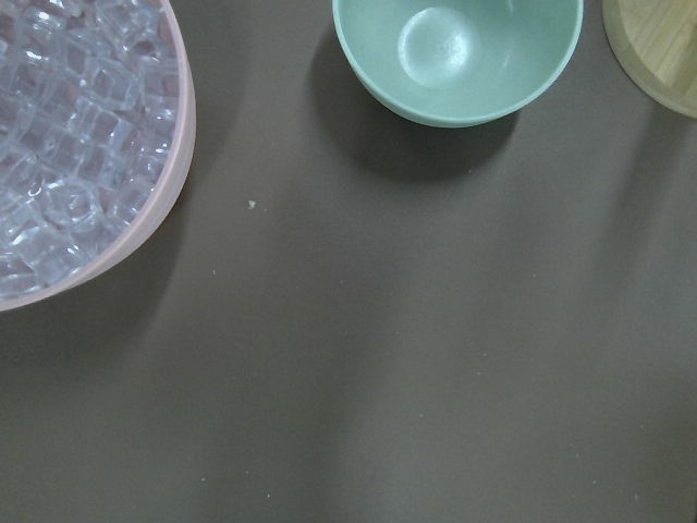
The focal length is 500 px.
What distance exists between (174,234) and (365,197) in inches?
4.84

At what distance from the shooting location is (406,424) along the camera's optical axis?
0.311 m

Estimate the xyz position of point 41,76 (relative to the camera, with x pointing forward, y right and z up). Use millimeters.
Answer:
(277, -170, 101)

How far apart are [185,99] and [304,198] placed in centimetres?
10.9

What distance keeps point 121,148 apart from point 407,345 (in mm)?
201

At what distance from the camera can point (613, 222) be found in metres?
0.319

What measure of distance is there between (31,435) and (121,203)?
0.166 m

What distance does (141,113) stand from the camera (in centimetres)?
27.4

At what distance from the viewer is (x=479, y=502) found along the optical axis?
30.8 cm

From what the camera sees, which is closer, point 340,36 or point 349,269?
point 340,36

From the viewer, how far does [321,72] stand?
325 millimetres

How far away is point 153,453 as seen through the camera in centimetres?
31.0

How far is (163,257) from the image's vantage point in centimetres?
31.8

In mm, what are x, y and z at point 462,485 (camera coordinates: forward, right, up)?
(309, 69, -138)

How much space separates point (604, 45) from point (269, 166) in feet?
0.760

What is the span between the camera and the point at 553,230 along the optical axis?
1.045ft

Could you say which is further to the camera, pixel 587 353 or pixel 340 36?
pixel 587 353

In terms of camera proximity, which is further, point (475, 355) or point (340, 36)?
point (475, 355)

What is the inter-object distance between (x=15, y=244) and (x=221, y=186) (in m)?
0.117

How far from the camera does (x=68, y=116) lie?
277 mm

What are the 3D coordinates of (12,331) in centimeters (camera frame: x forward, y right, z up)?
(31.5, -21.2, -4.5)
